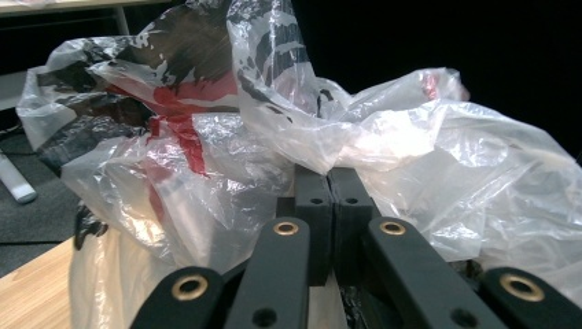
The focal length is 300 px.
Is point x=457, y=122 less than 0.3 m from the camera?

Yes

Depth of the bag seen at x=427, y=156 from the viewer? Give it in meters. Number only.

0.11

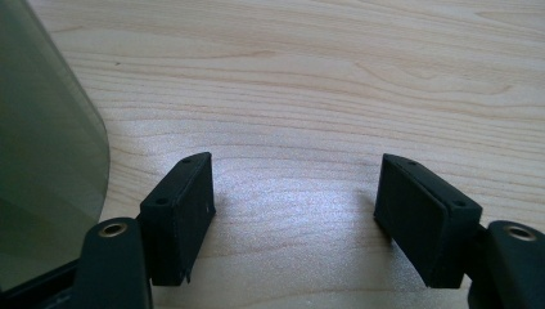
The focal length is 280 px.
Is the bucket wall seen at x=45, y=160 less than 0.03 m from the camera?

No

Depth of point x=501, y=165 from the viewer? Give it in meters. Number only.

0.12

